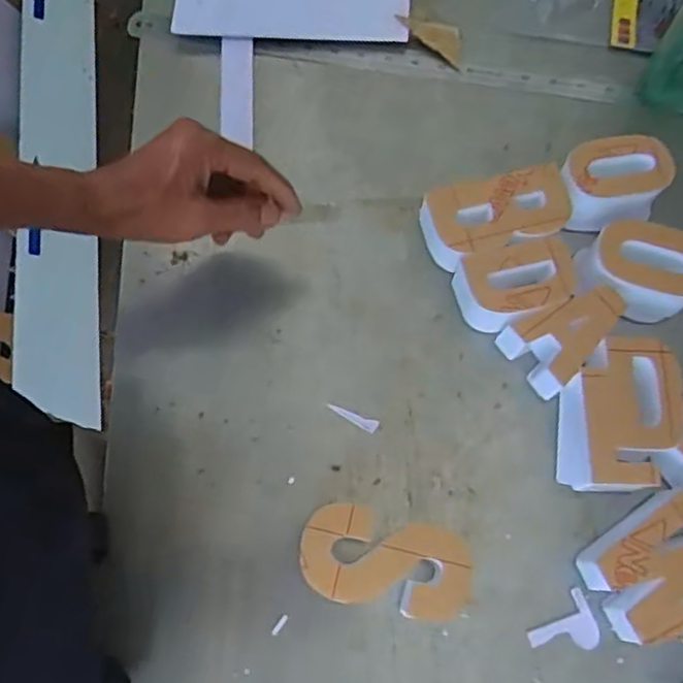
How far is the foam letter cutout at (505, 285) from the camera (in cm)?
52.9
